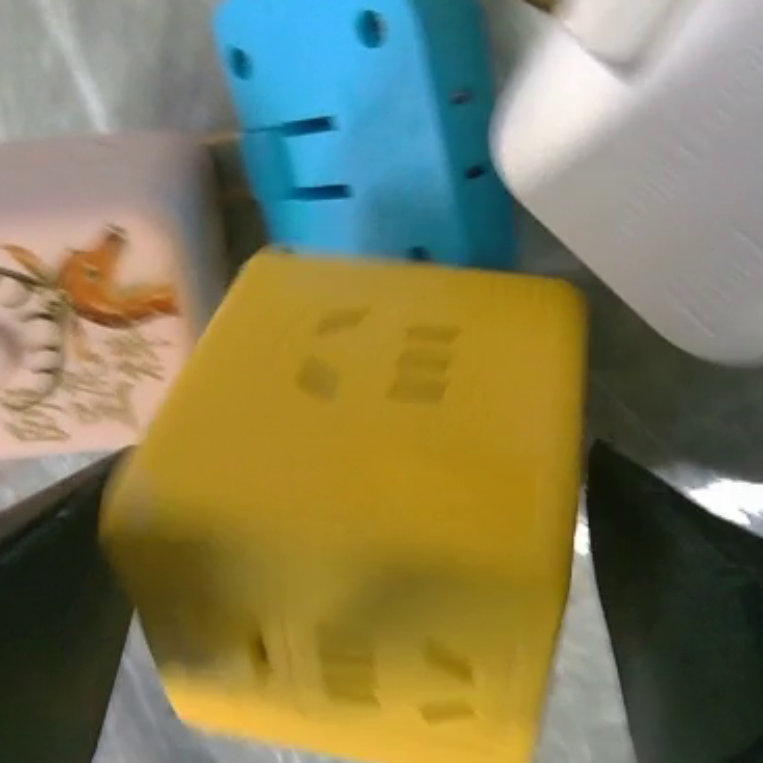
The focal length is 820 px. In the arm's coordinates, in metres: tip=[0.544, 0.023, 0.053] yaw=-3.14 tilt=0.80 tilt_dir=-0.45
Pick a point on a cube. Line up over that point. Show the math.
Cube: at (59, 275)
Spot straight below the gripper: (489, 386)
Offset right in the image ≈ -0.059 m
Offset up in the image ≈ 0.028 m
Image right, in the arm's axes = (cos(yaw), sin(yaw)) = (cos(-3.14), sin(-3.14)) = (-1.000, -0.002)
Image up, in the arm's axes = (-sin(yaw), cos(yaw)) = (0.002, -1.000)
Move = offset right × image right + offset up × image up = -0.059 × (-1.000, -0.002) + 0.028 × (0.002, -1.000) = (0.059, -0.028) m
Target = tip + move = (0.544, 0.023) + (0.059, -0.028) = (0.603, -0.005) m
Length of the move = √(0.059² + (-0.028)²) = 0.065 m
Lined up before the move (within 0.02 m)? 0.065 ≥ 0.02, so no
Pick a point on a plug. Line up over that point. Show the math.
Plug: at (335, 524)
Spot straight below the gripper: (489, 386)
Offset right in the image ≈ 0.028 m (measured parallel to the ground, though from here the point appears left of the landing spot)
Offset up in the image ≈ 0.026 m (measured parallel to the ground, though from here the point appears below the landing spot)
Image right, in the arm's axes = (cos(yaw), sin(yaw)) = (cos(-3.14), sin(-3.14)) = (-1.000, -0.002)
Image up, in the arm's axes = (-sin(yaw), cos(yaw)) = (0.002, -1.000)
Move = offset right × image right + offset up × image up = 0.028 × (-1.000, -0.002) + 0.026 × (0.002, -1.000) = (-0.028, -0.026) m
Target = tip + move = (0.544, 0.023) + (-0.028, -0.026) = (0.516, -0.003) m
Length of the move = √((-0.028)² + (-0.026)²) = 0.038 m
Lined up before the move (within 0.02 m)? 0.038 ≥ 0.02, so no
